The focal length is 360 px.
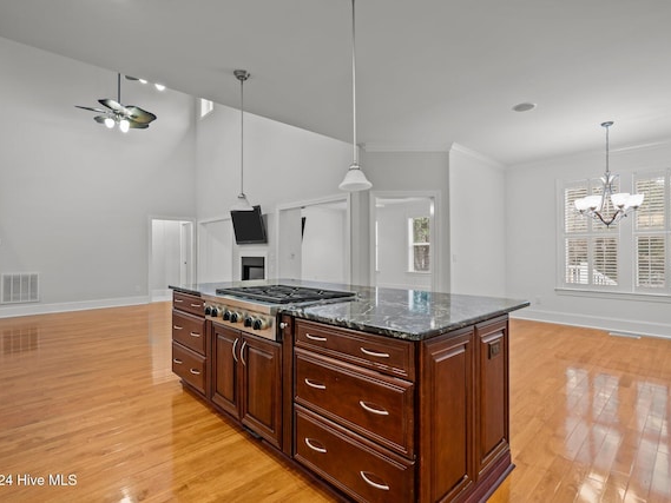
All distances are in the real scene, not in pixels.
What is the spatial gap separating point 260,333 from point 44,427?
1.76m

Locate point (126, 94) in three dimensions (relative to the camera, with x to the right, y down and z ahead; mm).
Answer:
(-4505, -3391, 7935)

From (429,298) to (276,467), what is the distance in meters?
1.34

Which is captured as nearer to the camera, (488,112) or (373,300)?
(373,300)

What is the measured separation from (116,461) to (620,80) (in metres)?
4.73

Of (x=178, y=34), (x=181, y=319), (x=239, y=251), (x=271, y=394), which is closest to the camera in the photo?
(x=271, y=394)

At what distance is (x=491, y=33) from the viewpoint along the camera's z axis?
2424 mm

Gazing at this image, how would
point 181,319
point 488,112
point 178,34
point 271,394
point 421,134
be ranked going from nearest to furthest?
1. point 271,394
2. point 178,34
3. point 181,319
4. point 488,112
5. point 421,134

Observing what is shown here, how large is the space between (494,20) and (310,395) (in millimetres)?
2527

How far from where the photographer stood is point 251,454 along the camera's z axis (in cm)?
214

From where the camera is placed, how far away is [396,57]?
2750mm

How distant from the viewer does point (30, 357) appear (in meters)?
4.12

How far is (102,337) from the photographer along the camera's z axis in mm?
5031

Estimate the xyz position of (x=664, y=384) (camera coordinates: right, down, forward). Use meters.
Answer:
(2.91, 1.18, 3.09)

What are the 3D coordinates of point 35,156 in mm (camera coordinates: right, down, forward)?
(-5518, -1761, 6823)

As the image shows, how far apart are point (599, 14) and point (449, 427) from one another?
8.57 ft

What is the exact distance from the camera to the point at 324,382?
1715mm

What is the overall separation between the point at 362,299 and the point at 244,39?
1981 mm

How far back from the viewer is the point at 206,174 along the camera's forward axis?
8666 millimetres

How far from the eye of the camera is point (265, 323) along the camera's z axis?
6.65ft

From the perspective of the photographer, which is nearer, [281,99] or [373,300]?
[373,300]

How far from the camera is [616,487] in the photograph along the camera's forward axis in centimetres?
179

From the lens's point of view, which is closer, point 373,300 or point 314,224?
point 373,300
